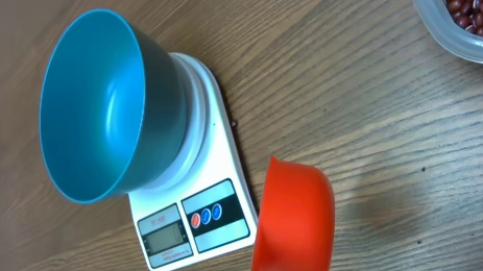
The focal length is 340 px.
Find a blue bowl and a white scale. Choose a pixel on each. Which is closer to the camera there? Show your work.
Blue bowl: pixel (113, 99), depth ≈ 36.2 cm
White scale: pixel (194, 208), depth ≈ 32.9 cm
Compare the depths: 32.9 < 36.2
Answer: white scale
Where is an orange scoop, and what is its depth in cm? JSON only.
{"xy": [295, 219], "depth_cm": 13.0}
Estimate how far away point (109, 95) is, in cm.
36.1
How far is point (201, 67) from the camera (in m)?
0.33
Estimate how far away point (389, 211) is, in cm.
25.0
